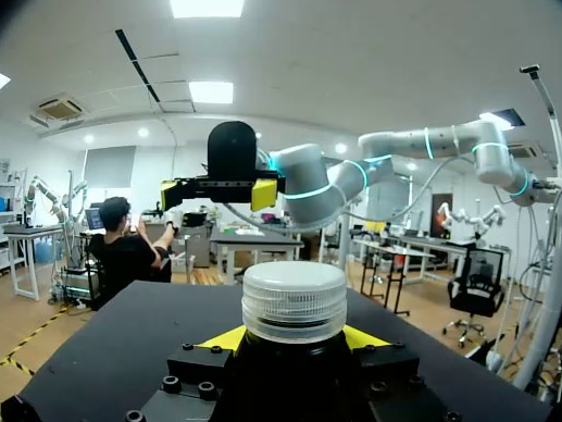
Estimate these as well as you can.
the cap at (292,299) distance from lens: 8 cm
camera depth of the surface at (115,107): 296 cm
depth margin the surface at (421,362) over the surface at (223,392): 21 cm
